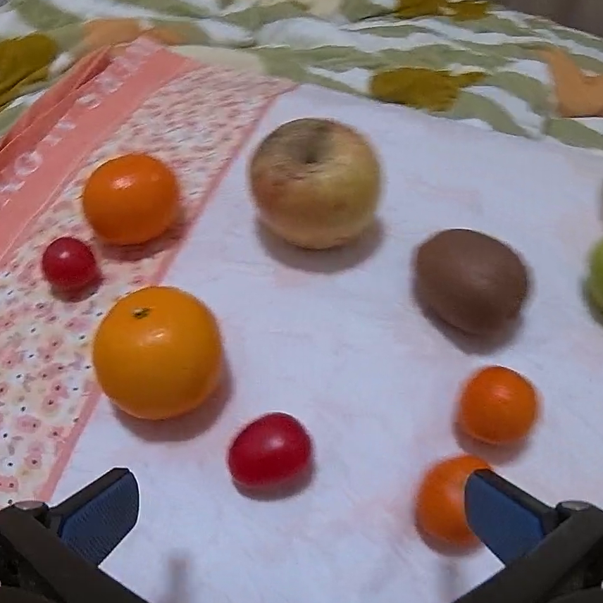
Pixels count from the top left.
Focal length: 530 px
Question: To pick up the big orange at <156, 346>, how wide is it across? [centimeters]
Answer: I'd say 5.6 cm.

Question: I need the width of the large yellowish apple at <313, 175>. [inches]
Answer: It's about 2.6 in across.

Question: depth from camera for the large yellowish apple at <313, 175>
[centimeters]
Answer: Around 25.1 cm.

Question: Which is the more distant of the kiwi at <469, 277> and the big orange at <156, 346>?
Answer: The kiwi lies farther out.

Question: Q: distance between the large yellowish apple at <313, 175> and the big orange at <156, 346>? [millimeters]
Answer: Close to 116 mm.

